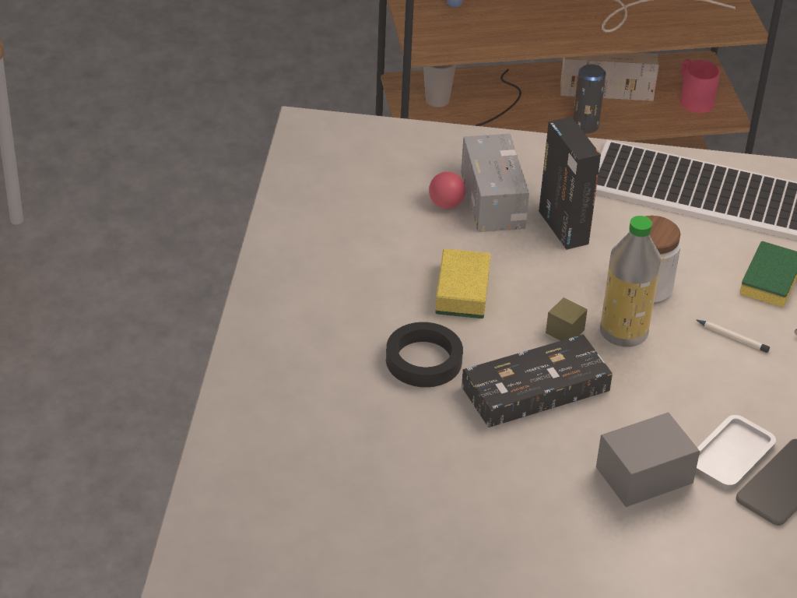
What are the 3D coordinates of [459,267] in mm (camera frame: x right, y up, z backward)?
(89, 46, -2740)

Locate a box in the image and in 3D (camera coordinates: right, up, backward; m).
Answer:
[569, 182], at (0.250, 0.170, -2.763)

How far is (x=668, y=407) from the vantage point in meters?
2.591

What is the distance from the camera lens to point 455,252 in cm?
276.4

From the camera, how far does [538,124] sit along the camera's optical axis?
373.2cm

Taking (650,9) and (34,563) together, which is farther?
(650,9)

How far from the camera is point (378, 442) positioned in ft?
8.277

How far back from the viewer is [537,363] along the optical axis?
259.6cm

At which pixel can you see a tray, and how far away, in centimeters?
(733, 452), 252.9 centimeters

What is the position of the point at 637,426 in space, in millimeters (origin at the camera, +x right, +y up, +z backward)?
(313, -167, -2474)

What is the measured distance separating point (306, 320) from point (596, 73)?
3.827 ft

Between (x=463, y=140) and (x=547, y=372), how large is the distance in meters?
0.492

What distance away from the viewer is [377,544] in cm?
239.1

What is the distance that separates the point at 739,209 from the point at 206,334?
136.1 cm

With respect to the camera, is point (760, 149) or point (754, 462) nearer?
point (754, 462)

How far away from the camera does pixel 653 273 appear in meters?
2.597

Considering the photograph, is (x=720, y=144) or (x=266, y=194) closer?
(x=266, y=194)

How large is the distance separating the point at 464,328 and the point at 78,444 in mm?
1201

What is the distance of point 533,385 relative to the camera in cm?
256.3
